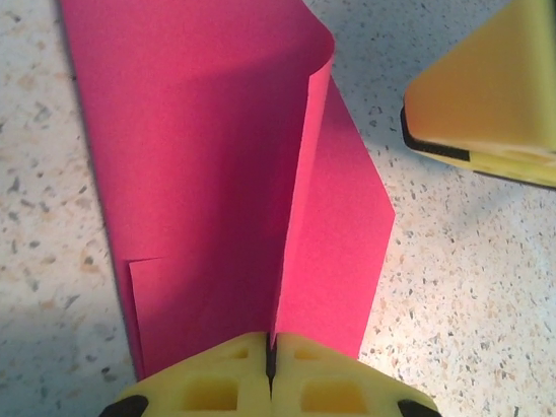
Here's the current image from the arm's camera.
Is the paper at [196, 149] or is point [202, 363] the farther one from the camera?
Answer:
The paper at [196, 149]
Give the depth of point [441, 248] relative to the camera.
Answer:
Around 0.167 m
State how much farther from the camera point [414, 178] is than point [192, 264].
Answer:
Around 0.068 m
